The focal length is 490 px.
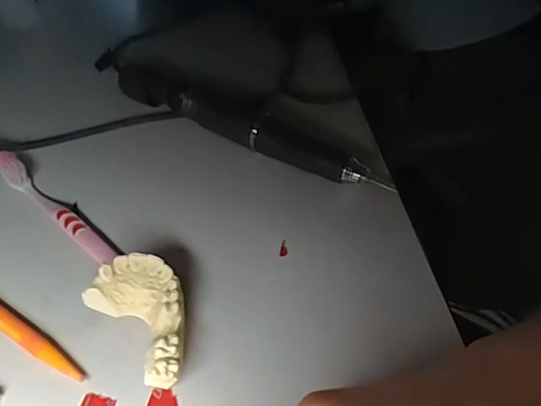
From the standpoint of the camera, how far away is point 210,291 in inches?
10.35

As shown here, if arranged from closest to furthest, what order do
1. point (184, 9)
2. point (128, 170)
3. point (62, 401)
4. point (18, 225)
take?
point (62, 401) < point (18, 225) < point (128, 170) < point (184, 9)

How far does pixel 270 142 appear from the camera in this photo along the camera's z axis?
312 millimetres

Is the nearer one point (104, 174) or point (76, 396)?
point (76, 396)

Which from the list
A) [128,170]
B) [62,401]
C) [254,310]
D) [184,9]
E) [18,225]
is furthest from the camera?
[184,9]

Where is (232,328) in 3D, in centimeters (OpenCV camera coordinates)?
(-1.9, 6.3, 24.8)

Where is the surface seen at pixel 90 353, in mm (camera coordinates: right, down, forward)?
(-88, 74, 242)

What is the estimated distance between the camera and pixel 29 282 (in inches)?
10.62

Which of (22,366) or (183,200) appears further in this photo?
(183,200)

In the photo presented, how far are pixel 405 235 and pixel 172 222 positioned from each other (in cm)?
13.6

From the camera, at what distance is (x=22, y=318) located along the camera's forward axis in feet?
0.836

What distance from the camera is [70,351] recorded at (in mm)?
243

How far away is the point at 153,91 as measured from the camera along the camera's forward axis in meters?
0.348

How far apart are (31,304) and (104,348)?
52 millimetres

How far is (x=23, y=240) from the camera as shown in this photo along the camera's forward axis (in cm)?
28.4

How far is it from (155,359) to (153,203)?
0.115 m

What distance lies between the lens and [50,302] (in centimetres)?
26.2

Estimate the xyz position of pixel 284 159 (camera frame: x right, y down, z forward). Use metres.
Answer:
(0.009, -0.027, 0.312)

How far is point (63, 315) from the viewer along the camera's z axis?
25.6 centimetres

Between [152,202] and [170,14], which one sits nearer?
[152,202]

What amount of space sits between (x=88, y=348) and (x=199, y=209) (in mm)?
99

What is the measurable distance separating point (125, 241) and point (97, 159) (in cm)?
7.4
